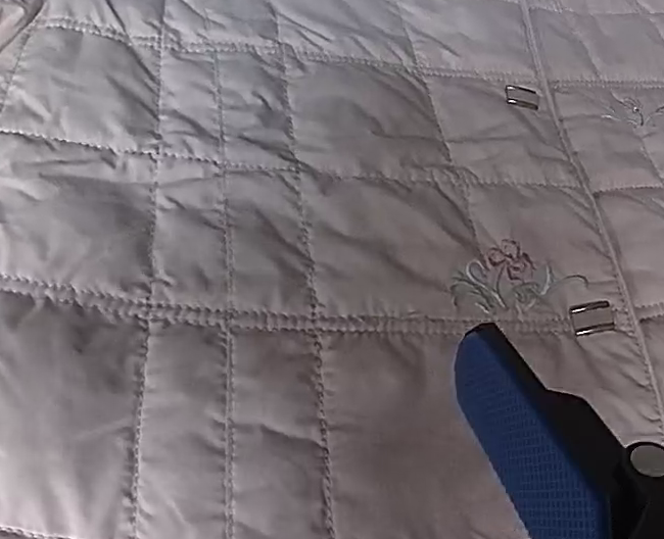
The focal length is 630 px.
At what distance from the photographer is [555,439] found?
0.084 meters

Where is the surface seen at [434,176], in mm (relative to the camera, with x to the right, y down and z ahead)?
(35, -31, 212)

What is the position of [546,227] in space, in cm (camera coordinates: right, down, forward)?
(7.4, -1.2, 20.9)

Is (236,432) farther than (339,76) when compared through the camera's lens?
No

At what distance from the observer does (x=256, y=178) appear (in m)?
0.198

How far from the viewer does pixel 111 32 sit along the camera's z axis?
224 millimetres

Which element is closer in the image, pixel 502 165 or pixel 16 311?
pixel 16 311

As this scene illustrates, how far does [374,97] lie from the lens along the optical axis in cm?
22.8

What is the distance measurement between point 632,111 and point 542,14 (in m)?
0.071

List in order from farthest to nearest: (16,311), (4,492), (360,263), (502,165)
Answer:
(502,165)
(360,263)
(16,311)
(4,492)

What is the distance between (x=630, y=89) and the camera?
0.867ft

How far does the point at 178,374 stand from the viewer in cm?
16.0

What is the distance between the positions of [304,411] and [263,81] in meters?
0.124

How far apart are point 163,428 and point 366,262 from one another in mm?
76

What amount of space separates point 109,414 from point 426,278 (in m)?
0.099

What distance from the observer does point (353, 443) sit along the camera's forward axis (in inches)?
6.29

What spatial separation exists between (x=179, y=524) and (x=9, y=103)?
0.152 metres

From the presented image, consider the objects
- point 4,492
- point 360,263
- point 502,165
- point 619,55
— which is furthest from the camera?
point 619,55

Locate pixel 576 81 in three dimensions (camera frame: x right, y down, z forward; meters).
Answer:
(0.113, -0.079, 0.260)

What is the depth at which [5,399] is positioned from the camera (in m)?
0.144

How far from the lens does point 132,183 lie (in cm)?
18.7

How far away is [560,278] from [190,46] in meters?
0.162
